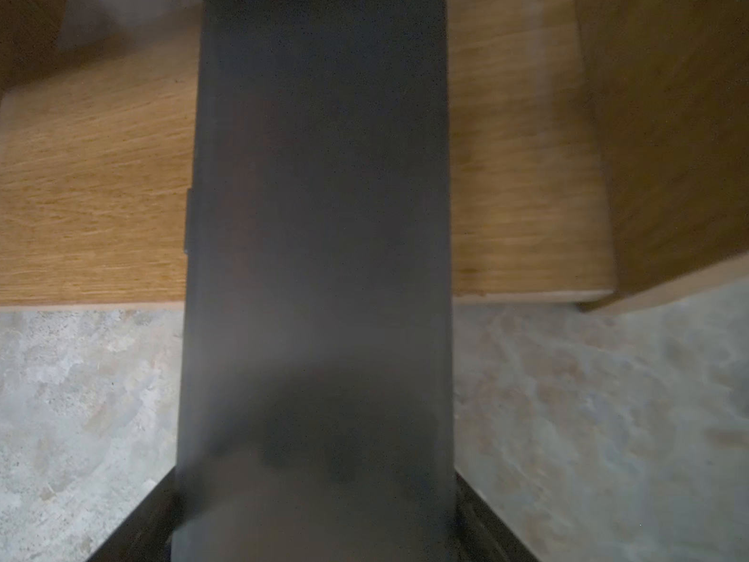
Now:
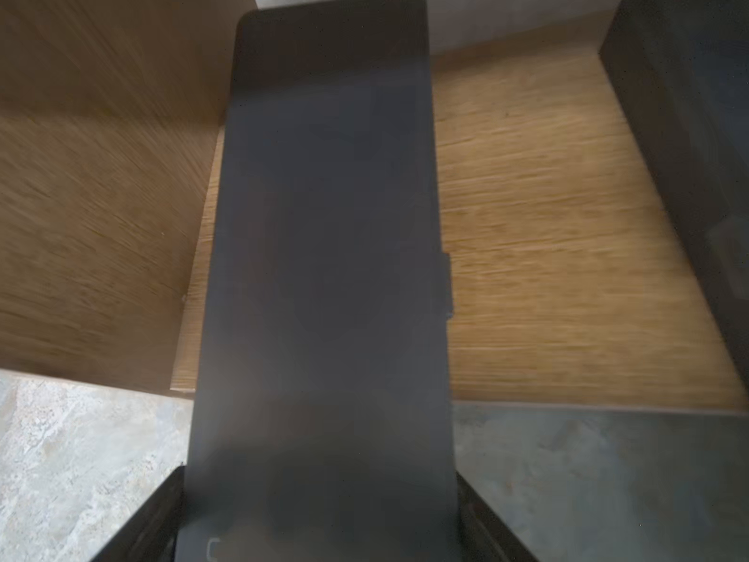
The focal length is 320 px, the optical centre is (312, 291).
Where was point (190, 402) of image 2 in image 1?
out of view
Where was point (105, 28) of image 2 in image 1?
out of view
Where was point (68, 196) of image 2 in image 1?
out of view
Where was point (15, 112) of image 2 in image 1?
out of view
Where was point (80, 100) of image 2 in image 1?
out of view
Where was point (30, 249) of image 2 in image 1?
out of view
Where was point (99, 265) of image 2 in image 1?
out of view
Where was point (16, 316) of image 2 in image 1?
out of view
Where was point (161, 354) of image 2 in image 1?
out of view
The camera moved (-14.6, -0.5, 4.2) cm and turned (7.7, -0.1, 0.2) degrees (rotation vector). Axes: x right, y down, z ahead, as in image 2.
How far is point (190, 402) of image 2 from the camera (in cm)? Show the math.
In image 1: out of view, so can't triangulate
Depth ≈ 15.9 cm
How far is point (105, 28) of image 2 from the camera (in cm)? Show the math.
In image 1: out of view, so can't triangulate
Depth ≈ 11.2 cm
